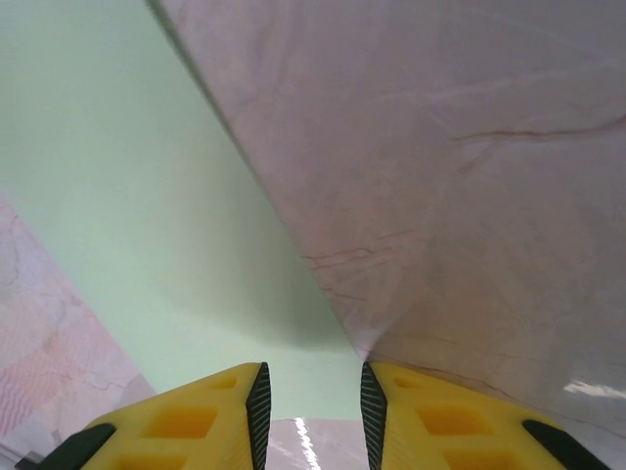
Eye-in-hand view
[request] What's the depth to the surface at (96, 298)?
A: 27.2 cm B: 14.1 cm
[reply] B
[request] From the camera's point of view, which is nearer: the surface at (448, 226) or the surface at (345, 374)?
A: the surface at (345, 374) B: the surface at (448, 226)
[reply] B
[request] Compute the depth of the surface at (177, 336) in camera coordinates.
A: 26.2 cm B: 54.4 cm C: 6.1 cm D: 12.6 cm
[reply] D
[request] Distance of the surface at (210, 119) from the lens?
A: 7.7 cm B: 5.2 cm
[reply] A
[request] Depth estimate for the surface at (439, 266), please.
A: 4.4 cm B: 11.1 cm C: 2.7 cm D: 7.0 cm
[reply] D
